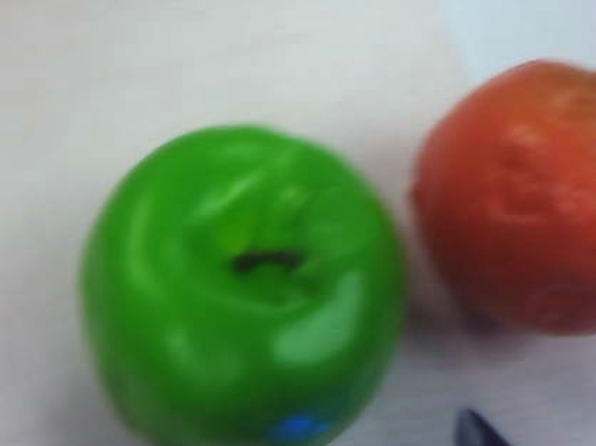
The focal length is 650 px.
- In the photo, does the orange fruit at (x=559, y=193) appear to the left of the hand? Write 1 for yes and 0 for no.
- 0
- How far ahead of the fingertips, along the gripper's axis, is the orange fruit at (x=559, y=193), in millimetres?
- 66 mm
